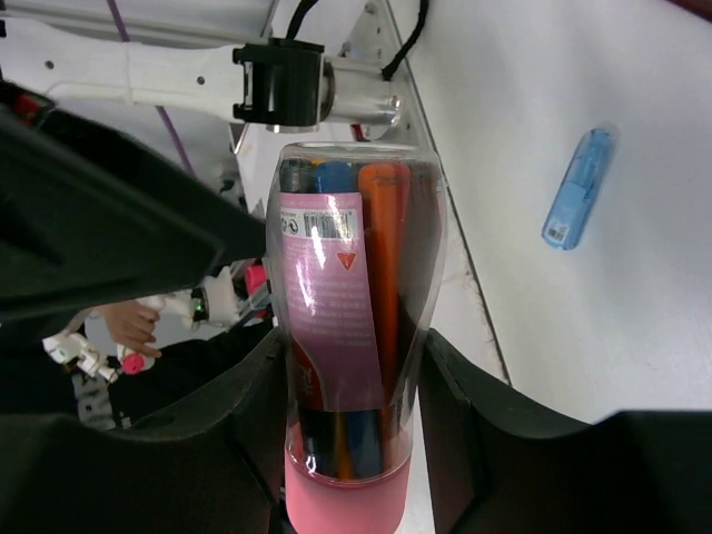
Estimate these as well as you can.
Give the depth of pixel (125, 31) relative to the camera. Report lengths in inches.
Approximately 26.4 in.
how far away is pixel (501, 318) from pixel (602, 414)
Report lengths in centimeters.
Approximately 10.9 cm.
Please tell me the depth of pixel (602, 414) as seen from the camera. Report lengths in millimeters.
Approximately 316 mm.
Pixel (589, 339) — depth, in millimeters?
Approximately 319 mm.
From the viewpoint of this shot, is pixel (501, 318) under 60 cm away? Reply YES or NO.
YES.
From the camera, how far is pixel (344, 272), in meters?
Approximately 0.103 m.
